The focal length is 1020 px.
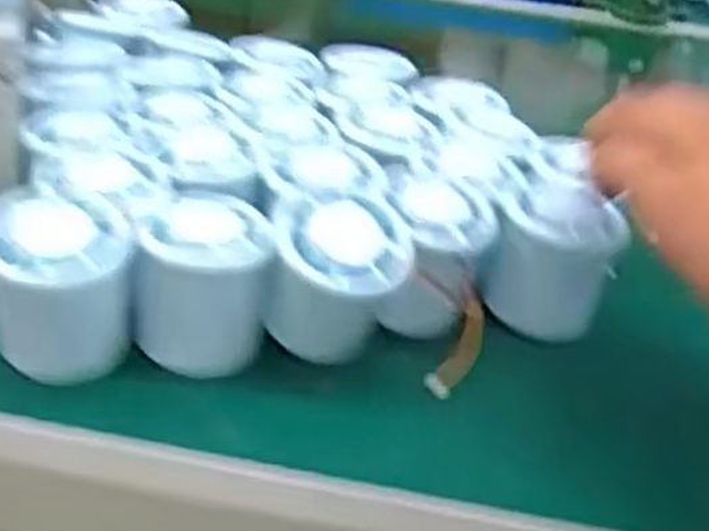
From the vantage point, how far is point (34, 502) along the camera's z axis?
398 mm

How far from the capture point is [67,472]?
387 mm

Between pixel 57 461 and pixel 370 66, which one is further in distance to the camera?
pixel 370 66

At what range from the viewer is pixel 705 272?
343 mm

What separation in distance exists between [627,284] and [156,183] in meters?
0.246

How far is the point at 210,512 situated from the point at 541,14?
2.909 ft

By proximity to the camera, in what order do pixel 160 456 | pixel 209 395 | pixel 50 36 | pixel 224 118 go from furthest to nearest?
pixel 50 36, pixel 224 118, pixel 209 395, pixel 160 456

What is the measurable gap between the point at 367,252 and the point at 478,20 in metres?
0.766

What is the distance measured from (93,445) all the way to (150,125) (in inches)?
7.53

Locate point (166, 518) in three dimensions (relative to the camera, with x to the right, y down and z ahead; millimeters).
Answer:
(-72, 96, 390)

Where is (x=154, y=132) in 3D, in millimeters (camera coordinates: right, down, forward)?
(-102, -68, 508)

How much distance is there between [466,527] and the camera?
14.85 inches

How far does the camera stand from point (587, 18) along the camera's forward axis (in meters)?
1.140

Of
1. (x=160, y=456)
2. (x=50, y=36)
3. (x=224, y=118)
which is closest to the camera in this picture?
(x=160, y=456)

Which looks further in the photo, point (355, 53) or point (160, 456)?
point (355, 53)

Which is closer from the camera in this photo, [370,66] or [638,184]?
[638,184]

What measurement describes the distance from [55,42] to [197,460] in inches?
13.21

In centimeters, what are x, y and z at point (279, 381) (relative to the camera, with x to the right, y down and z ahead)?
(-3.2, 4.9, 43.3)

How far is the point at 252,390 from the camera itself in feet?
1.411

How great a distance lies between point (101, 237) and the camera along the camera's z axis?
0.390 m

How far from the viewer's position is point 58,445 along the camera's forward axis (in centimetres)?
38.2

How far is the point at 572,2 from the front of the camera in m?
1.146

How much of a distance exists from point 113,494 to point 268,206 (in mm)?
136
